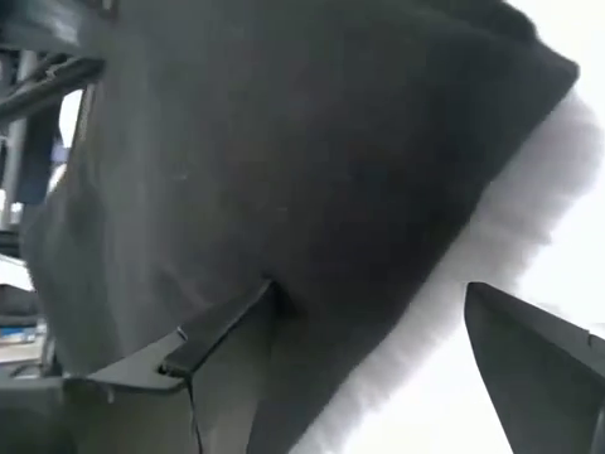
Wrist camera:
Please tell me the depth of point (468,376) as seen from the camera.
11.2 centimetres
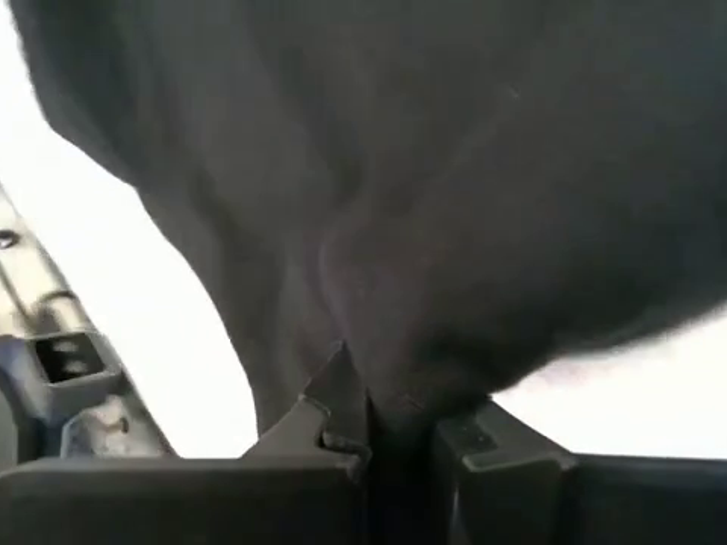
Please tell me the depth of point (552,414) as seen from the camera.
16.7 centimetres
